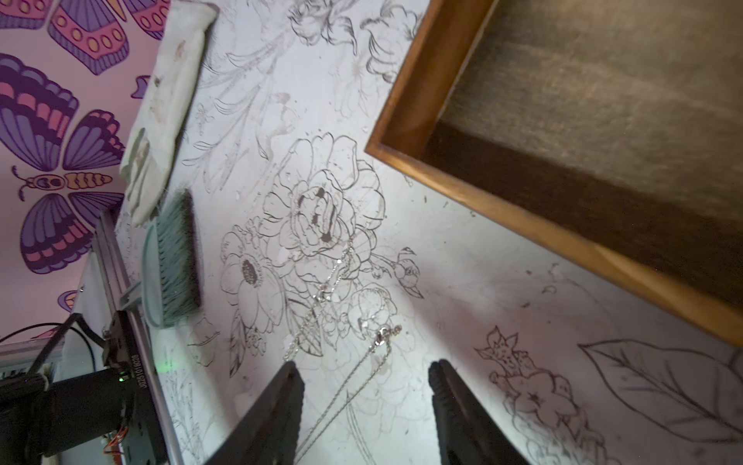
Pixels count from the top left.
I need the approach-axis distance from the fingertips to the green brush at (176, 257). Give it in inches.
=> In the pointing direction, the distance still to close between the jaws and the green brush at (176, 257) is 6.4 inches.
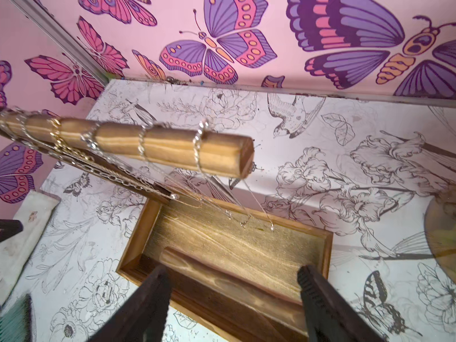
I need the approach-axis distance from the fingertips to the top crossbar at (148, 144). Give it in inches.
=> In the pointing direction, the distance still to close between the jaws and the top crossbar at (148, 144) is 0.9 inches.
